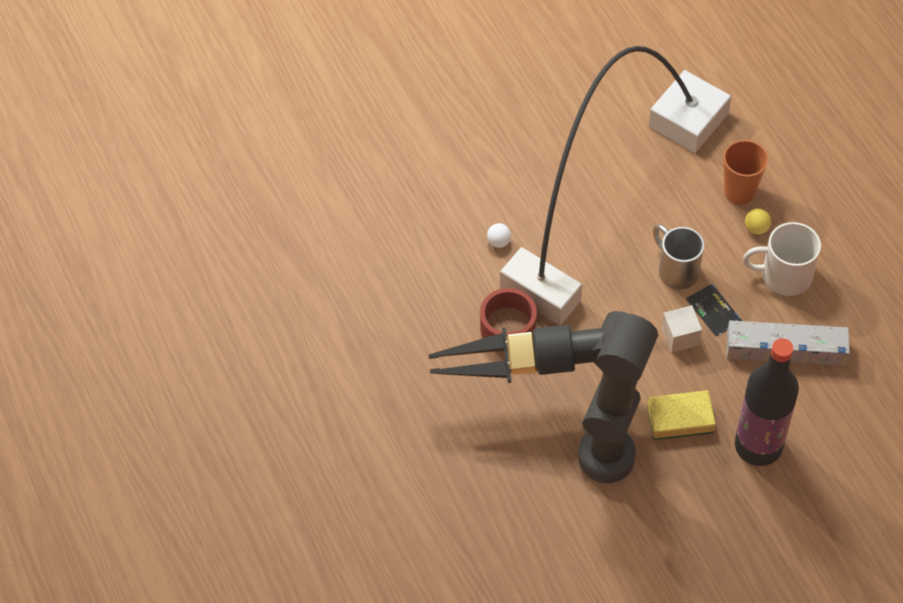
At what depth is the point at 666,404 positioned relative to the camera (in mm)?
3108

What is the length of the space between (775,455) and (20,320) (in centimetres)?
123.8

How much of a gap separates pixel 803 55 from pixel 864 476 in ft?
2.717

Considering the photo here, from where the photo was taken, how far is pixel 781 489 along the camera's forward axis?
3.059 meters

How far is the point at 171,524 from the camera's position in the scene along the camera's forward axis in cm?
304.6

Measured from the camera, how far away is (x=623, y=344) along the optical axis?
2754 mm

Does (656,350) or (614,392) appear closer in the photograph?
(614,392)

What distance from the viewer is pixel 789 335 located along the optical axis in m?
3.157

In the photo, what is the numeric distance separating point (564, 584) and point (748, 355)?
0.492 metres

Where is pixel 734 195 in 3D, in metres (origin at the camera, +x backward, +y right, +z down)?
(-3.316, 0.474, -0.176)

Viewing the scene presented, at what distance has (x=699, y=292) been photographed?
3248 millimetres

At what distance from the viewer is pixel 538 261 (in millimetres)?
3221

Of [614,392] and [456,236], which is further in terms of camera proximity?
[456,236]

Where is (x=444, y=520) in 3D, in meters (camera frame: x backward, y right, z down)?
(-3.042, -0.011, 0.335)

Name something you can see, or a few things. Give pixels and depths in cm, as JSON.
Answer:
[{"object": "cup", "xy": [743, 170], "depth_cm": 334.1}, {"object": "sponge", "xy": [681, 415], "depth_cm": 309.7}]

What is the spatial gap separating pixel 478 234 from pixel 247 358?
44.2 cm

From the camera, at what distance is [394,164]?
3395mm

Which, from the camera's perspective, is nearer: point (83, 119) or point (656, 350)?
point (656, 350)
